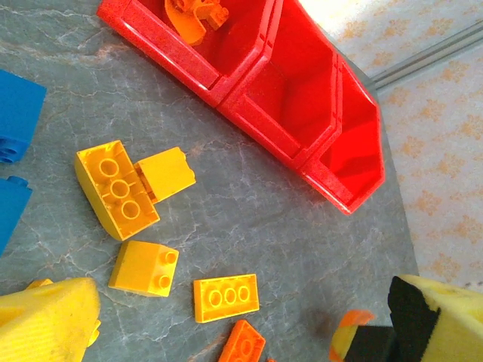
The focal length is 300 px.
Q1. After turning this image a quarter turn clockwise, is the small yellow block near x=145, y=267 below or above the blue brick near x=23, y=96? Answer in JSON.
A1. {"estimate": "below"}

Q2. Suppose the image is cut down the middle and the two halves trade places. Would the small yellow block near x=145, y=267 then sit in the left-hand half? Answer in JSON.
A2. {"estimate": "no"}

Q3. In an unaltered print of this photo, which half, left or right, should you tell a friend to check for the blue brick near x=23, y=96? Answer in JSON.
A3. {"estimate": "left"}

